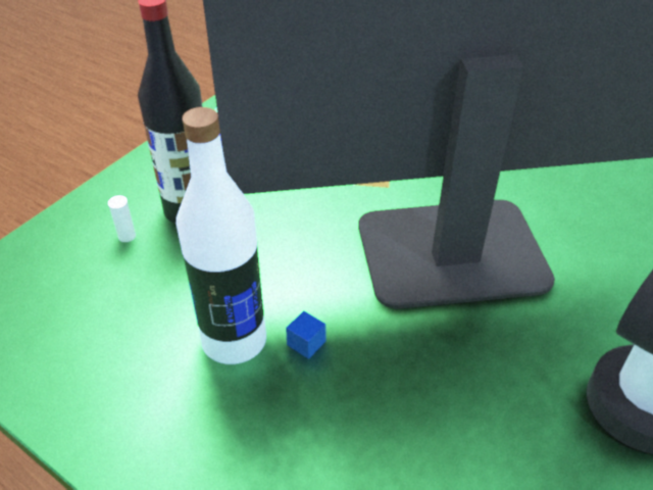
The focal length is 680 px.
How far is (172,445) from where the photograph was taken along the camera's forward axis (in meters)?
0.688

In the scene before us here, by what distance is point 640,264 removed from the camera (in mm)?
872

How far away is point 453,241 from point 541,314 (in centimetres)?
13.1

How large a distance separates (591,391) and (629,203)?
34.5 centimetres

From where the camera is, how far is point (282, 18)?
630 millimetres

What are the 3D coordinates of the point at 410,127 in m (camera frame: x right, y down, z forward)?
(0.089, -0.126, 0.735)

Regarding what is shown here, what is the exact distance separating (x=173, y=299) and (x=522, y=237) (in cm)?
44.9

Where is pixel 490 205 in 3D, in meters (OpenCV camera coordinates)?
(0.187, -0.045, 0.795)

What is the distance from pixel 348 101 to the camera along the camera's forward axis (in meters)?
0.702

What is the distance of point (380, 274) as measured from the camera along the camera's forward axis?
2.775 feet

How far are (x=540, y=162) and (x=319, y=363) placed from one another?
13.36 inches

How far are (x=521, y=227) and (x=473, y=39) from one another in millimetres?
313

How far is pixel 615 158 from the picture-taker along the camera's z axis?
807 mm

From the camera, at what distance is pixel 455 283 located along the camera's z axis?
32.89 inches

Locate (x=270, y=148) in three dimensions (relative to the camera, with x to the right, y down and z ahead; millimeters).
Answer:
(-60, -103, 729)

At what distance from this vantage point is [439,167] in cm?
78.0

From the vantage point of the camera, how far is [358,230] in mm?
913
